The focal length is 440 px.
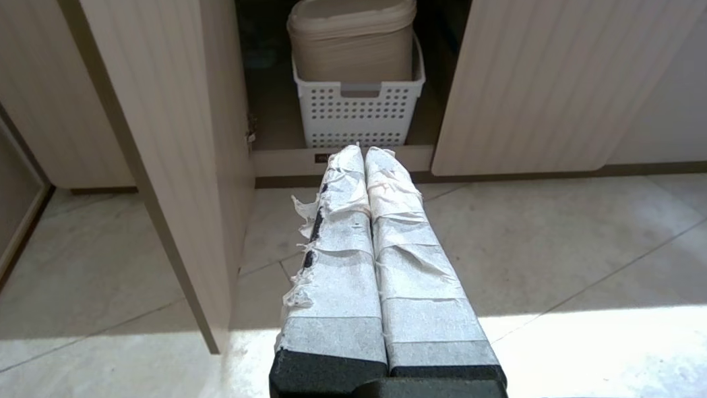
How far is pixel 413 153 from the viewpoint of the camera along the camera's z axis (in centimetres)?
98.9

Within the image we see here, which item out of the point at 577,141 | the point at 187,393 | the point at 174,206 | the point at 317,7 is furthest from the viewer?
the point at 577,141

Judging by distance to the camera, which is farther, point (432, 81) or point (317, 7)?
point (432, 81)

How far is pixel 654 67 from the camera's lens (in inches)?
33.68

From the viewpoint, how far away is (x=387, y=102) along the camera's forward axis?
35.06 inches

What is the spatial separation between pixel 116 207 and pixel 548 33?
0.95 m

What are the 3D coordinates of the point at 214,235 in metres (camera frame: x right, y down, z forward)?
(-0.208, 0.053, 0.638)

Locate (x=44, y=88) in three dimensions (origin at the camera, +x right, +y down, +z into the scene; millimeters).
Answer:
(-555, -198, 739)

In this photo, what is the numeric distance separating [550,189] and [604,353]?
403mm

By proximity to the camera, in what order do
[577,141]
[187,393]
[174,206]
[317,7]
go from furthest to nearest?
[577,141] → [317,7] → [187,393] → [174,206]

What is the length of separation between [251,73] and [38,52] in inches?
21.55

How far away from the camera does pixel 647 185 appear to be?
1089mm

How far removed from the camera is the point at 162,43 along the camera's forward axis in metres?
0.42

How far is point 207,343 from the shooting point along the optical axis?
661 mm

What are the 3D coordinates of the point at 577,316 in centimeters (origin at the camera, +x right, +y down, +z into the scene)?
(41.5, 21.9, 83.8)

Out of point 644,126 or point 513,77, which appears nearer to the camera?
point 513,77

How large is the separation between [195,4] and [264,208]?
524 mm

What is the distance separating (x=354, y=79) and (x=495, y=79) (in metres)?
0.27

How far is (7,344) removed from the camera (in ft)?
2.38

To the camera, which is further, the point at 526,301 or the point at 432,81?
the point at 432,81

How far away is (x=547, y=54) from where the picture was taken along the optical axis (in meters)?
0.81

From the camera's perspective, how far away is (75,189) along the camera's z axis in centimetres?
97.9

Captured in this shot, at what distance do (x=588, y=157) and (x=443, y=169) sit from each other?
0.33 m
